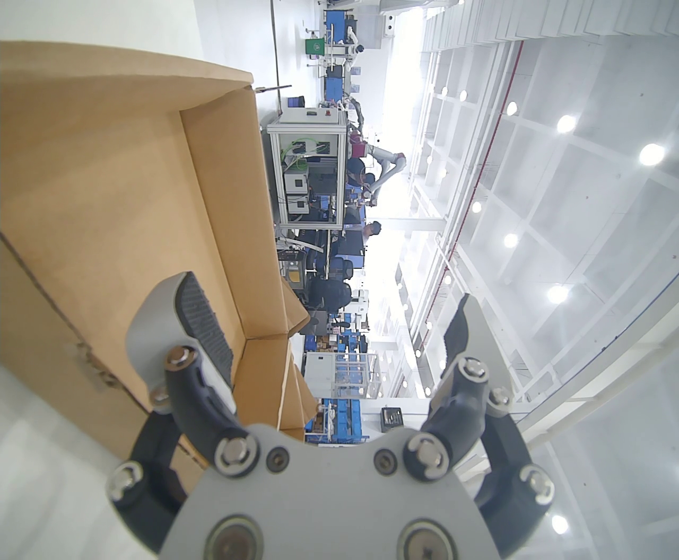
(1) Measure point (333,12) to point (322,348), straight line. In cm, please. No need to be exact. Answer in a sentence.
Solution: The straight-line distance between point (333,12) and point (322,348) is 639 centimeters.
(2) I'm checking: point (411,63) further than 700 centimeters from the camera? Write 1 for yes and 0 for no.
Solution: 0
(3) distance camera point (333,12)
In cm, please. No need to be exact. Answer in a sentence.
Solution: Measured from the camera, point (333,12) is 328 centimeters away.
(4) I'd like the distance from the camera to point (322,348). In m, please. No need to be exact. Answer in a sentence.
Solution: Point (322,348) lies at roughly 6.60 meters from the camera.
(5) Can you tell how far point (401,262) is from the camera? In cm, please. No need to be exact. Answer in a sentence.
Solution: Point (401,262) sits 501 centimeters from the camera.
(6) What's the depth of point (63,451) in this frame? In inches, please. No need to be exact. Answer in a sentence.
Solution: Point (63,451) is at a depth of 4 inches.
